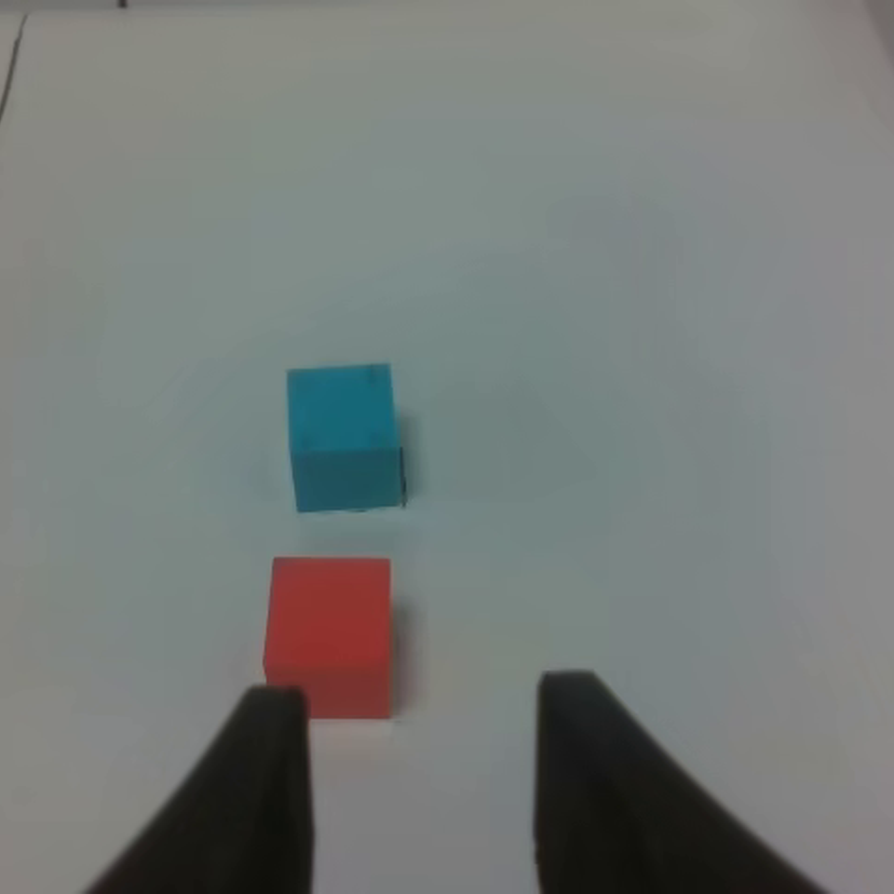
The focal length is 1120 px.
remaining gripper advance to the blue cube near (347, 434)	29 centimetres.
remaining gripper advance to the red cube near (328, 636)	22 centimetres.
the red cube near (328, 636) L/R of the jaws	Left.
